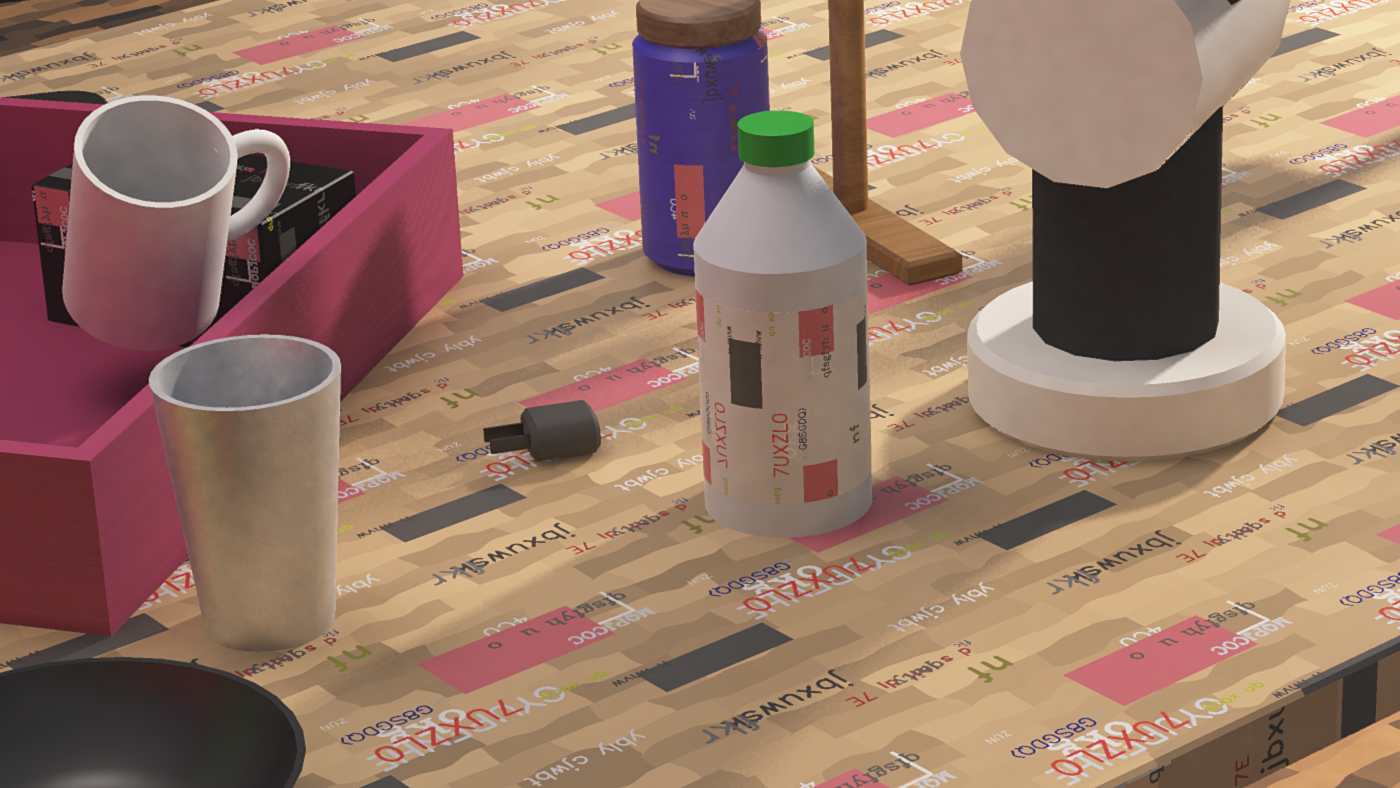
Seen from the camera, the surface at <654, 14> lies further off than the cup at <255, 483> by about 0.32 meters.
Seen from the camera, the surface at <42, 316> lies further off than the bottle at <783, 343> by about 0.28 meters.
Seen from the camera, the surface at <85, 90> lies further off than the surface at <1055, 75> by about 0.55 meters.
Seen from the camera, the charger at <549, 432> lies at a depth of 1.51 meters.
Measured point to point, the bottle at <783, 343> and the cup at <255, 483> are 0.22 meters apart.
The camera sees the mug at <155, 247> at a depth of 1.51 meters.
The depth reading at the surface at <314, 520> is 1.35 meters.
